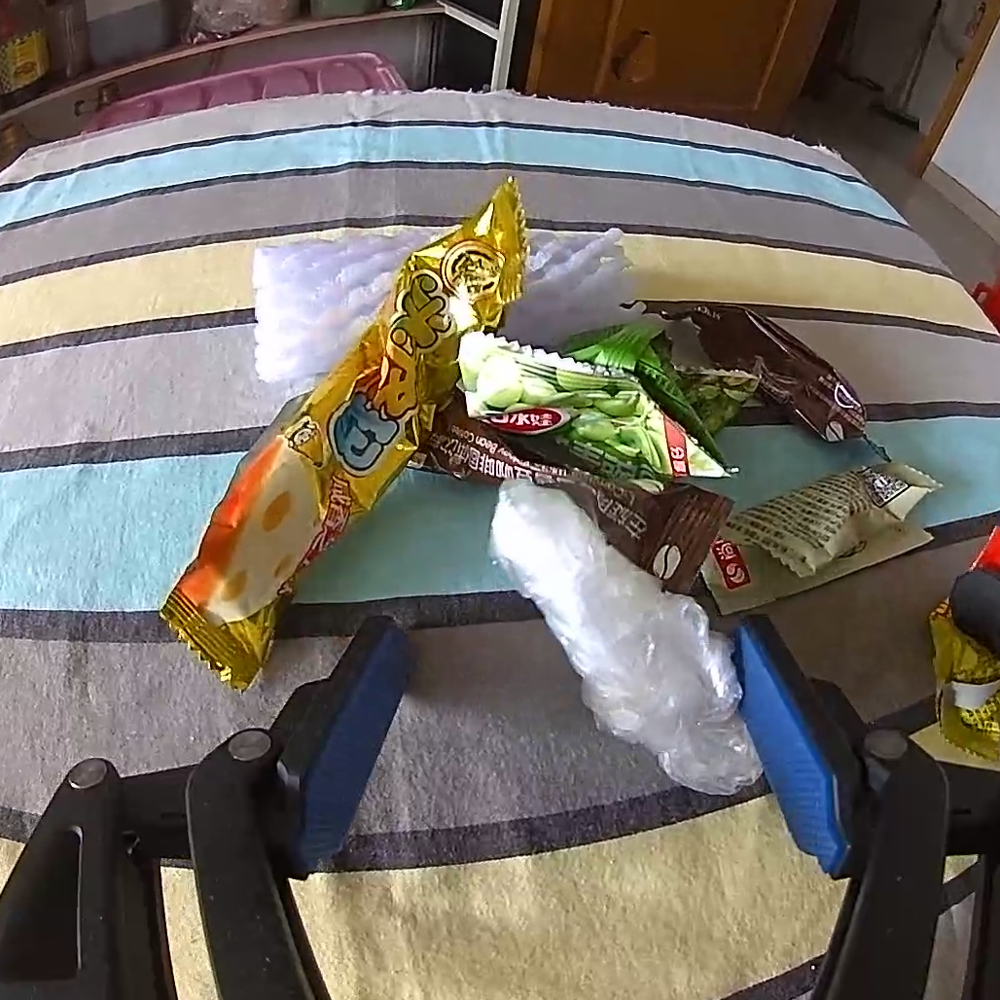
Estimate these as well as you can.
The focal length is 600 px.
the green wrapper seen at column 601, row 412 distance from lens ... 12.6 cm
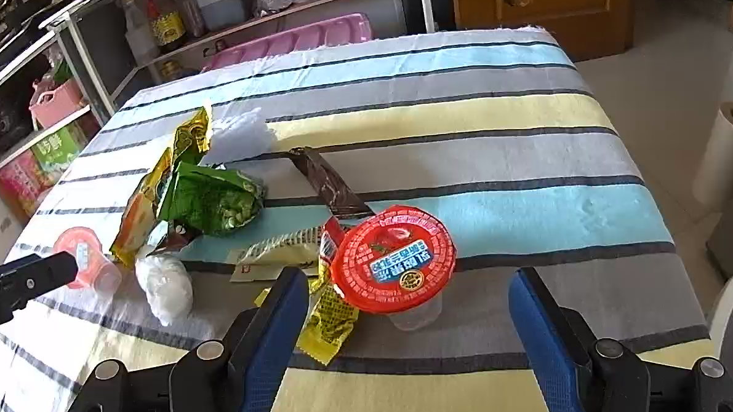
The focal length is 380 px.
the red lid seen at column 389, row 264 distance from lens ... 13.7 cm
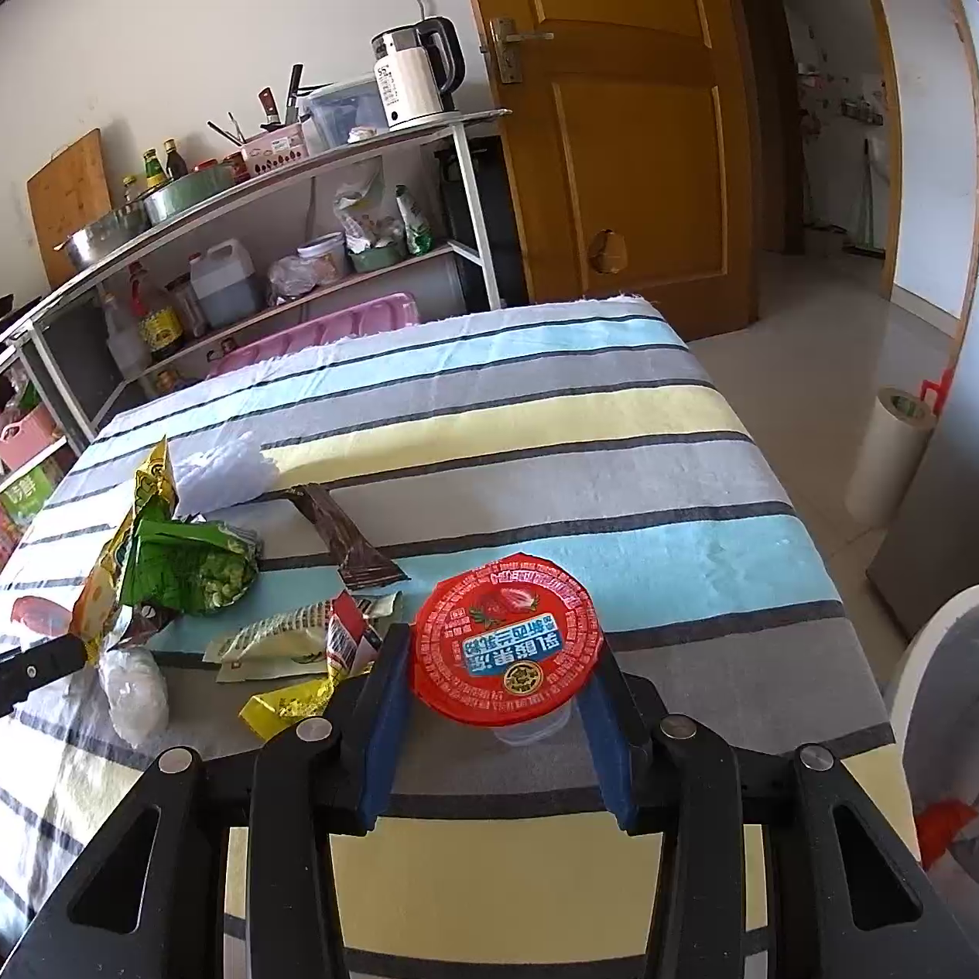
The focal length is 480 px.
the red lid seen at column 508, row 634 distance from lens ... 10.8 cm
